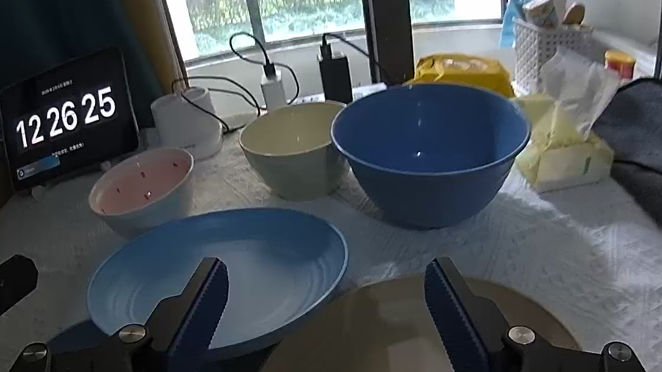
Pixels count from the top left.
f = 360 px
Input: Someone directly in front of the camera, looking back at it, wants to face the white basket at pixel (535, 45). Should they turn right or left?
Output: Left
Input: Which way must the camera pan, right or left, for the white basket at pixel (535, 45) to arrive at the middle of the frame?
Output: Right
